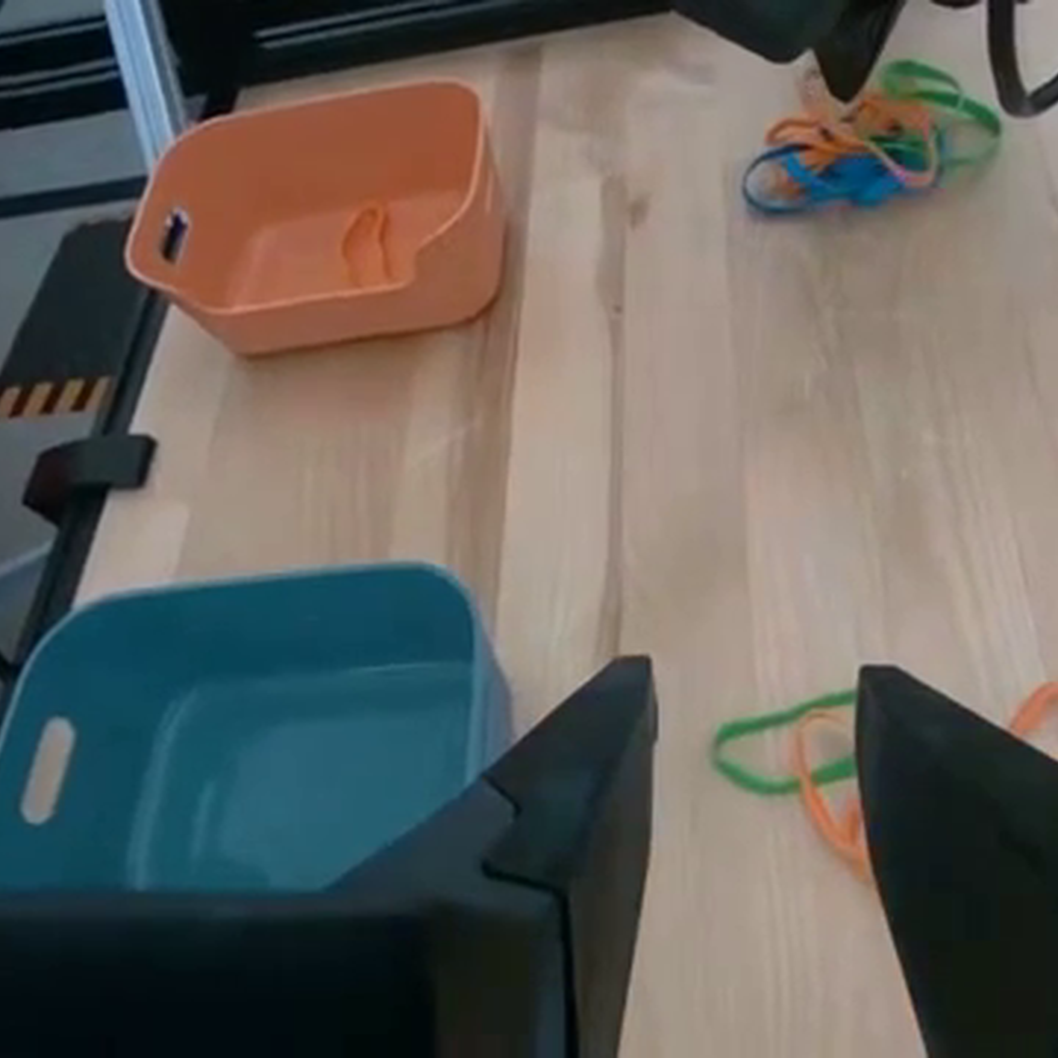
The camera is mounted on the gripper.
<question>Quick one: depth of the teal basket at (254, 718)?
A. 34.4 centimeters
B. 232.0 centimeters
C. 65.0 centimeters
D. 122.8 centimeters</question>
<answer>A</answer>
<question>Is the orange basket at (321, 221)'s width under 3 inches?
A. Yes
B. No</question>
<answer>B</answer>
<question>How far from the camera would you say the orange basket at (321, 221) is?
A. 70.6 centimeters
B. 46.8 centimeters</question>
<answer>B</answer>
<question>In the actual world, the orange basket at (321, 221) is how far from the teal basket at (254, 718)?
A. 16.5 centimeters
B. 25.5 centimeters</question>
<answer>B</answer>
